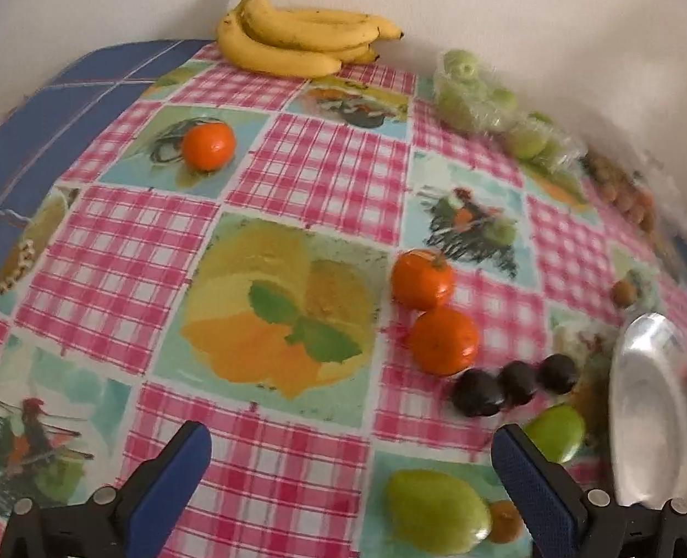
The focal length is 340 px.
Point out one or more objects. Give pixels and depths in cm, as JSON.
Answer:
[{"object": "green fruit", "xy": [434, 509], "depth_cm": 11.6}]

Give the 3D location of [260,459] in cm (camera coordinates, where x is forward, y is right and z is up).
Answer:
(14.3, -4.1, -8.6)

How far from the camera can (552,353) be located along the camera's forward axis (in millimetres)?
210

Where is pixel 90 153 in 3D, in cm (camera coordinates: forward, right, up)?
(23.3, -23.1, 12.5)

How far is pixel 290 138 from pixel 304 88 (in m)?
0.103

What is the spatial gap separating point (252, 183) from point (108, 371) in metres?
0.160

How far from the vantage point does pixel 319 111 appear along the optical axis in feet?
0.987

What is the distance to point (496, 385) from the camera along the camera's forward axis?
0.166m

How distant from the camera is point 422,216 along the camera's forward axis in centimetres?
25.1

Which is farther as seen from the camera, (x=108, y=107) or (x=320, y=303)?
(x=108, y=107)

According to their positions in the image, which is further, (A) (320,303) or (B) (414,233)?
(B) (414,233)

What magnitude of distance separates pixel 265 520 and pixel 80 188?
0.278 m

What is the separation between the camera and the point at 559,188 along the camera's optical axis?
0.330 m

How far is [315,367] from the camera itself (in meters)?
0.175

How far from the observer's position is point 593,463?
0.168m

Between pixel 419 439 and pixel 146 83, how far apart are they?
452 mm

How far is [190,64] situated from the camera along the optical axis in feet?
1.113

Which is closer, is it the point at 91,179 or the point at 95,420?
the point at 95,420
